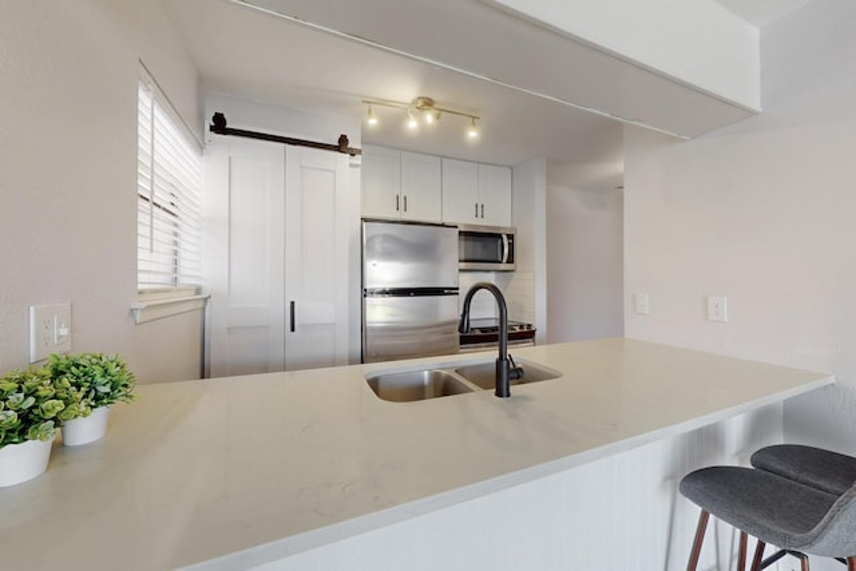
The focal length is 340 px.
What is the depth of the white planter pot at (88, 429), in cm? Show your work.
Edges: (62, 439), (108, 419)
True size ~ 10.1 cm
Size in pixels = sqrt((108 - 62)**2 + (439 - 419)**2) = 50 px
Depth = focal length * true size / size in pixels = 340 * 10.1 / 50 = 68.7 cm
